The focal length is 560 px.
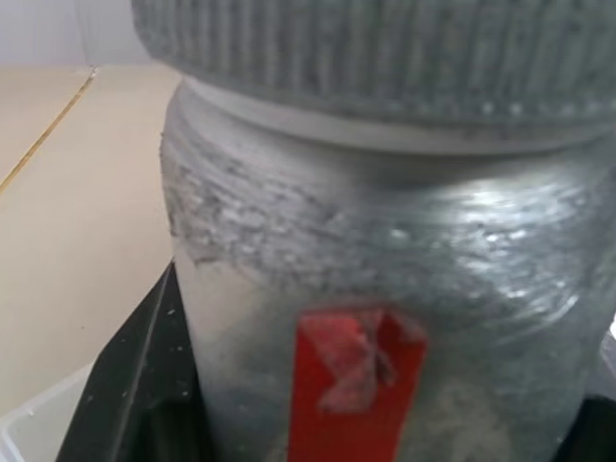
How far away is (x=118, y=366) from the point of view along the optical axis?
64 millimetres

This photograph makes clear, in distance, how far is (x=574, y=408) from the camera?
0.062m

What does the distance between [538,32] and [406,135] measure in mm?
14

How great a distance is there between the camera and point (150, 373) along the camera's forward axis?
0.062 meters

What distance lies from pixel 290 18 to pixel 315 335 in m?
0.030

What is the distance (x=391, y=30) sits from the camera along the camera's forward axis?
0.045 m

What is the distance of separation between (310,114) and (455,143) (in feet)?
0.045

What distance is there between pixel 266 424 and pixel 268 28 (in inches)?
1.56

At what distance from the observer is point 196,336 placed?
0.060 meters

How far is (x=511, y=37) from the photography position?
45 millimetres

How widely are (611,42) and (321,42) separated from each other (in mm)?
24

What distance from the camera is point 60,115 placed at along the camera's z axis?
51.2cm

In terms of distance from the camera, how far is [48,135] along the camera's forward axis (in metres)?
0.479

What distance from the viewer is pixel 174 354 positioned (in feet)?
0.211

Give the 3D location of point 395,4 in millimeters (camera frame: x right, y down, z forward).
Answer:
(7, -18, 44)

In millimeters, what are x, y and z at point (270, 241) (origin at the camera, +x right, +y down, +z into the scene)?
(-4, 1, 56)

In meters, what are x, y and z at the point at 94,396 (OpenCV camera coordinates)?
(-0.024, 0.018, 0.061)
